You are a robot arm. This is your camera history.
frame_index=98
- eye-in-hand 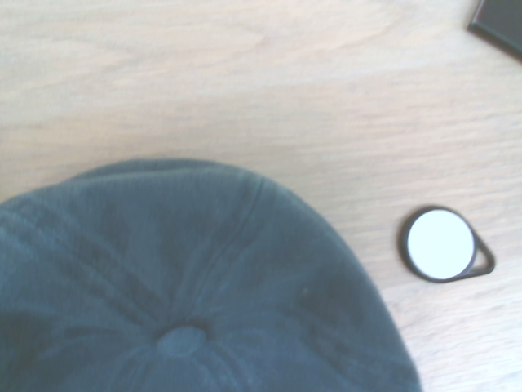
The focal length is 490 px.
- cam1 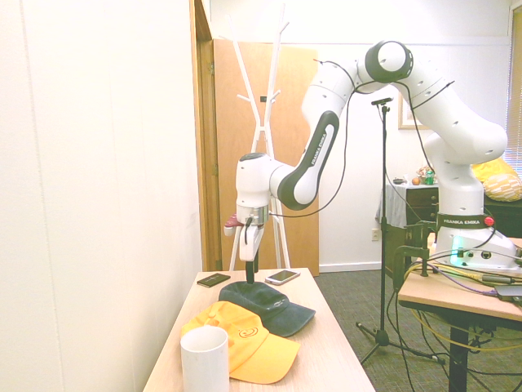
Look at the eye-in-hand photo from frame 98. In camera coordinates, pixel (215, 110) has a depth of 21.2 cm.
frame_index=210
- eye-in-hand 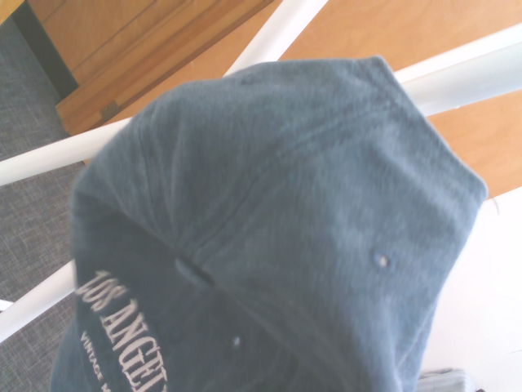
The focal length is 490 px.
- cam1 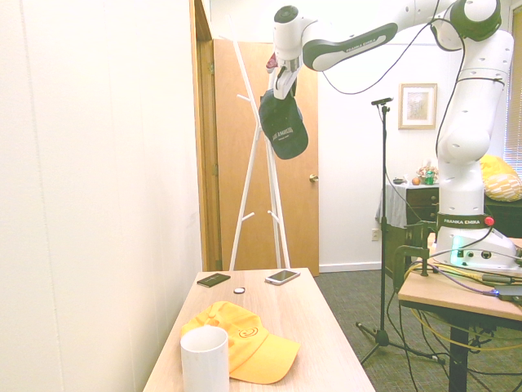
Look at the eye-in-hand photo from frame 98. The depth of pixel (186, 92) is 21.1 cm.
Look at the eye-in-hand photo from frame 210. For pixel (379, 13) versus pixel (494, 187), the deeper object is pixel (494, 187).
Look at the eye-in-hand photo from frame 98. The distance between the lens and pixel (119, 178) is 14.9 cm.
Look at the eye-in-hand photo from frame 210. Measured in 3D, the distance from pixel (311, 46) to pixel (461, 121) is 50.4 cm.
